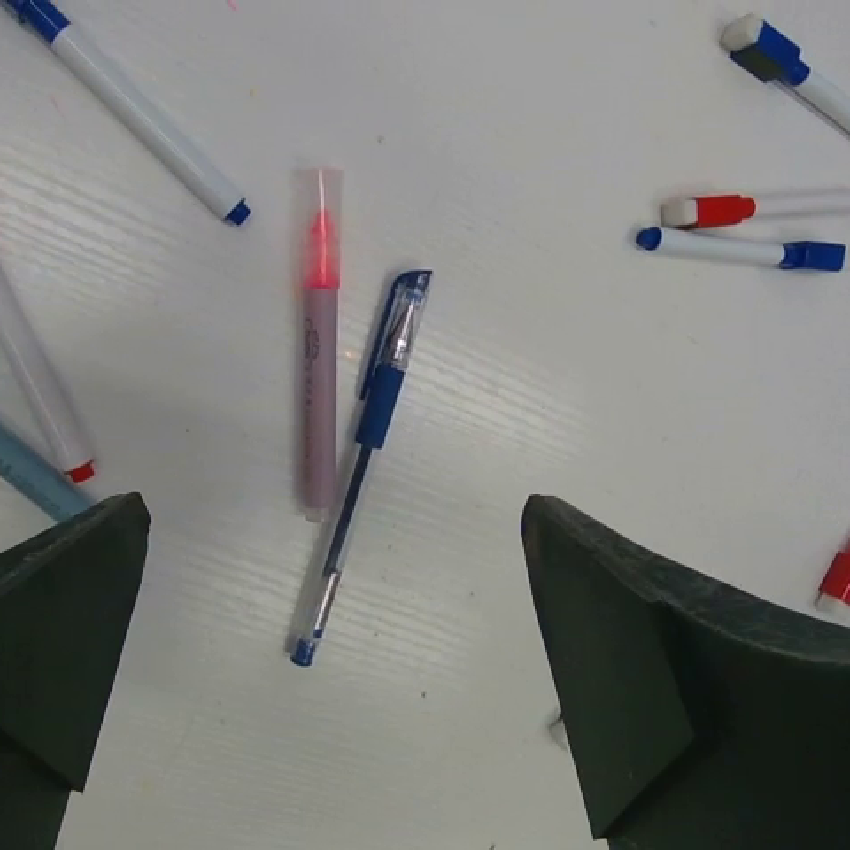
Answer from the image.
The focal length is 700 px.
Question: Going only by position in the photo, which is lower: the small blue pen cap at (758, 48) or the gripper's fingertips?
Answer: The gripper's fingertips are lower in the photo.

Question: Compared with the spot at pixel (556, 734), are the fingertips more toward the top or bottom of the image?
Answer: The fingertips are nearer the top of the image than the spot at pixel (556, 734).

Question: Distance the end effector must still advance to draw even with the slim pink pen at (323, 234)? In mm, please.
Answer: 116 mm in the pointing direction.

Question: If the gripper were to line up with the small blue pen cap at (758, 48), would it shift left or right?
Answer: For the small blue pen cap at (758, 48), it's right.

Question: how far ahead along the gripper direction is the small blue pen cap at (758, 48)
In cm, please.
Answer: I'd say 20.6 cm.

